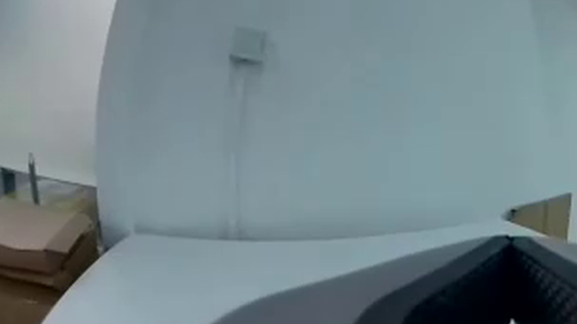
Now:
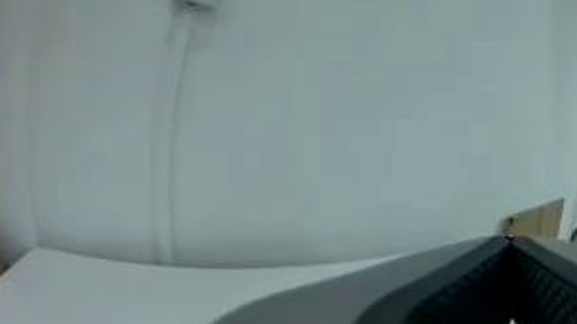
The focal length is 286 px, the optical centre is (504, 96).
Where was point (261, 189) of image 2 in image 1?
[303, 185]
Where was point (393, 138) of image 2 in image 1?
[400, 144]
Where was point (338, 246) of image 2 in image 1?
[362, 229]
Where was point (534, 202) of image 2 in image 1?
[537, 197]
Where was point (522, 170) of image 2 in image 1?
[523, 168]
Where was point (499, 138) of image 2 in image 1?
[496, 140]
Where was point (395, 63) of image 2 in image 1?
[396, 87]
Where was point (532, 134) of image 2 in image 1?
[529, 135]
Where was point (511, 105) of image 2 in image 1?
[504, 112]
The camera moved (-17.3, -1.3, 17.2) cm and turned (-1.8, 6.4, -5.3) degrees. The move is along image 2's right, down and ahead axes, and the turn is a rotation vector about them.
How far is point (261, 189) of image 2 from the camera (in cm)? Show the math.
Match in image 1: (303, 185)
Lens distortion: too large to triangulate
Depth by eye ~ 45.2 cm
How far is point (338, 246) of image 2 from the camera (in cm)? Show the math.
Match in image 1: (362, 229)
Lens distortion: too large to triangulate
Depth by eye ~ 58.1 cm
